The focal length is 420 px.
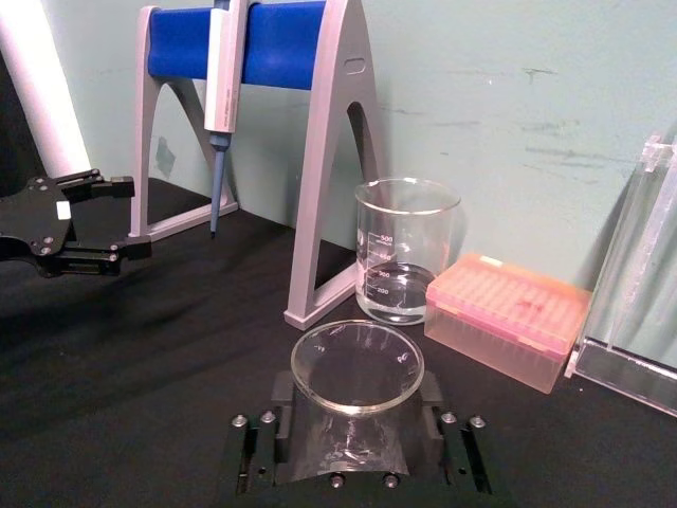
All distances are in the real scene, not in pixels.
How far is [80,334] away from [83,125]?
73.4 centimetres

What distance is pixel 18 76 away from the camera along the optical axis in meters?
0.838

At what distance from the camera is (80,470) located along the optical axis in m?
0.259

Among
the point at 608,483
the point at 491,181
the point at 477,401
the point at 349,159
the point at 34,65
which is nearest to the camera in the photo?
the point at 608,483

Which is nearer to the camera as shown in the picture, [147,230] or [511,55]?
[511,55]

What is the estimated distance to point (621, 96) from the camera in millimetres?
298

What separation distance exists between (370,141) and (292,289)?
15.4 centimetres

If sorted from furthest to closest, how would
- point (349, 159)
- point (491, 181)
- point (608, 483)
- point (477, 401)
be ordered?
point (349, 159) → point (491, 181) → point (477, 401) → point (608, 483)

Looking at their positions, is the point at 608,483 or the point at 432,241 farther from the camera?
the point at 432,241

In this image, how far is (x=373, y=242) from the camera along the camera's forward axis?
36.0cm

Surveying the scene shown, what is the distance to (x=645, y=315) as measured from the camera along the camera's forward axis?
0.338 meters

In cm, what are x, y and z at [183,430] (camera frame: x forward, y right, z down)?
(28.6, -10.5, 12.2)

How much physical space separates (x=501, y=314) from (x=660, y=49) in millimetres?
209

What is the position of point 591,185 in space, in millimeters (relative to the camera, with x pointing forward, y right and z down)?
(331, 205, -55)

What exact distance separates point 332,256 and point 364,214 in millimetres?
161

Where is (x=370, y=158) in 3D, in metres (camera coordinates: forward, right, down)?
(0.399, 0.033, -0.092)

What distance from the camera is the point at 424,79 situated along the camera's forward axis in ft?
1.269

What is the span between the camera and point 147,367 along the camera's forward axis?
339mm

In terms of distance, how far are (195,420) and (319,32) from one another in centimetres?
30.2

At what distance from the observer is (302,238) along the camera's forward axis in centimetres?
36.3

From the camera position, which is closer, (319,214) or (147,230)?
(319,214)

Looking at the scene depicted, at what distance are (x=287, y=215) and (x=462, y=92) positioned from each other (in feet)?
0.974

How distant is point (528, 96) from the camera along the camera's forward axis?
1.102ft
